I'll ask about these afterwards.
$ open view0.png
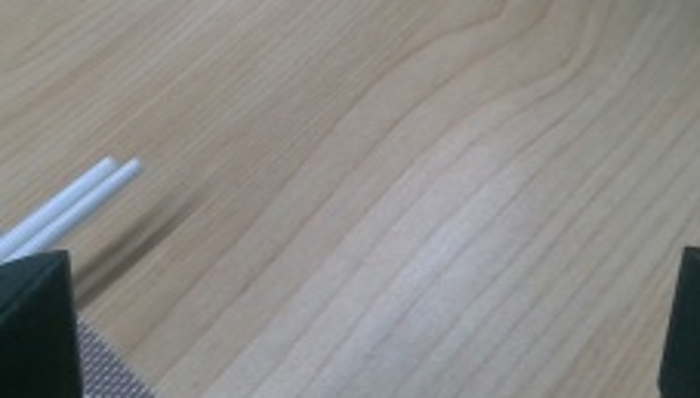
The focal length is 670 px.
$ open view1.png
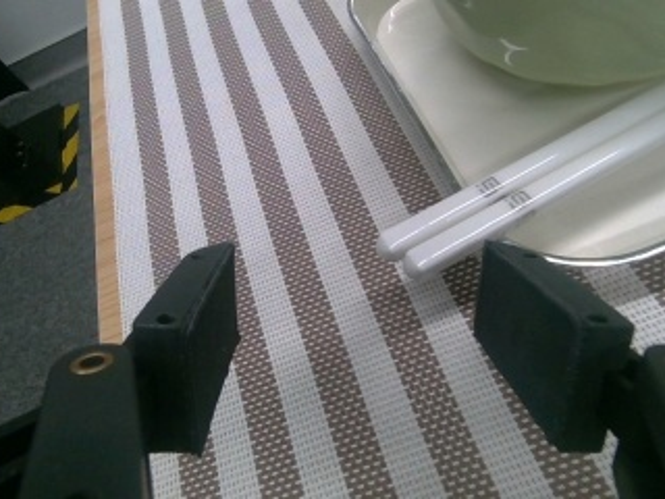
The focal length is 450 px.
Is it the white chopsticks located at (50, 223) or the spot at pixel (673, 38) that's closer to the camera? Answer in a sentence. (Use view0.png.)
Between the spot at pixel (673, 38) and the white chopsticks located at (50, 223), the nearer to the camera turns out to be the white chopsticks located at (50, 223).
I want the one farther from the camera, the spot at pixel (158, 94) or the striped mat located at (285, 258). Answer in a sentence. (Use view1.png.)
Comparing how far the spot at pixel (158, 94) and the striped mat located at (285, 258) are from the camera, the farther is the spot at pixel (158, 94).
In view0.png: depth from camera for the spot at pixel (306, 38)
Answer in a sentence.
Looking through the camera, the spot at pixel (306, 38) is about 0.202 metres away.
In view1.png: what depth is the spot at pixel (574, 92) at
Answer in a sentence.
The camera sees the spot at pixel (574, 92) at a depth of 0.149 metres.
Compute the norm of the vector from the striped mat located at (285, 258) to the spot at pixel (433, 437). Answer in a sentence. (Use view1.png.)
distance from the striped mat located at (285, 258) to the spot at pixel (433, 437) is roughly 0.070 metres
